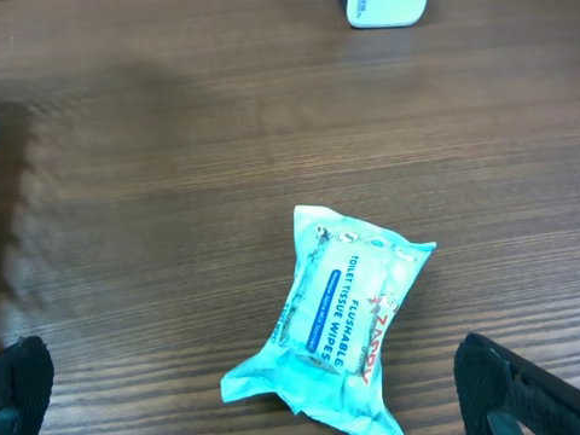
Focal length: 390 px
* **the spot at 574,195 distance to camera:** 30.1 centimetres
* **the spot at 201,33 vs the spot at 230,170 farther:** the spot at 201,33
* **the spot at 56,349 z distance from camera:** 20.7 centimetres
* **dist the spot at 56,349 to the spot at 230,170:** 16.7 centimetres
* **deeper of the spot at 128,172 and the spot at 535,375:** the spot at 128,172
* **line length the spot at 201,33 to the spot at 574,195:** 38.9 centimetres
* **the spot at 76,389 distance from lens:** 19.5 centimetres
